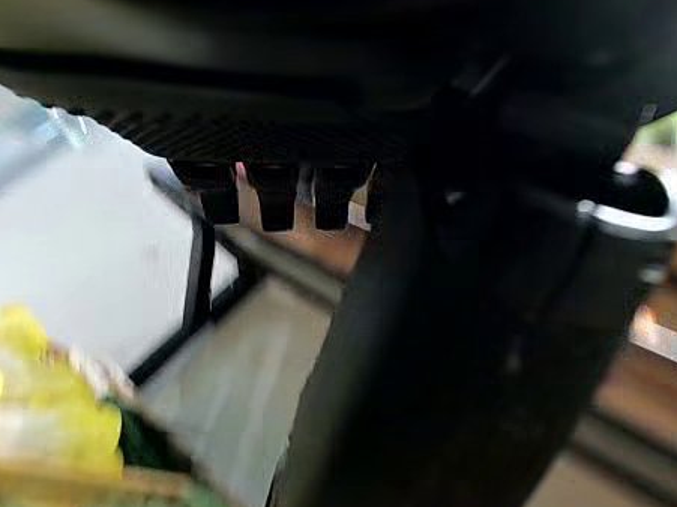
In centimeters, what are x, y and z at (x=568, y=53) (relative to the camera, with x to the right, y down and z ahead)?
(2.3, -2.0, 5.0)

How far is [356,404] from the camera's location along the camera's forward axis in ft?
0.203

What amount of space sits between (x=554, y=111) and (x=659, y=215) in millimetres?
17

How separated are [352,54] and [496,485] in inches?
2.31

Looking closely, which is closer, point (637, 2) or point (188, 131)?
point (637, 2)

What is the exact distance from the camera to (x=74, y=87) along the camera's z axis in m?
0.059

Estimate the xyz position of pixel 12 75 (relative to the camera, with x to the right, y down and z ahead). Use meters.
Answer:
(-0.041, -0.022, 0.057)

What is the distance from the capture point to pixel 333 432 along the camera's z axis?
66 millimetres

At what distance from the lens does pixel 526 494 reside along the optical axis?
0.064 meters

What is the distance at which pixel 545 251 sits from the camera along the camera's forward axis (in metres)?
0.050

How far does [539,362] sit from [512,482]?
0.81 inches

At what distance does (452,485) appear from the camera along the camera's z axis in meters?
0.063

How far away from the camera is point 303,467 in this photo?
0.241ft

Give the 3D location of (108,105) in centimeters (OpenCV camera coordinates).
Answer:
(-3.2, -2.0, 6.3)

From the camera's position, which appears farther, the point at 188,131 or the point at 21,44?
the point at 188,131

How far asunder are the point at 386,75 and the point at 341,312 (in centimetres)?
3.3

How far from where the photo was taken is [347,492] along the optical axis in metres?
0.067

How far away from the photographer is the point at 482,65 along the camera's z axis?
5.2cm

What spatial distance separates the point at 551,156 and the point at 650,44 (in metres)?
0.014

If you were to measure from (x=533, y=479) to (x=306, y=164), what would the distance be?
65 millimetres

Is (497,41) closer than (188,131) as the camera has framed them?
Yes
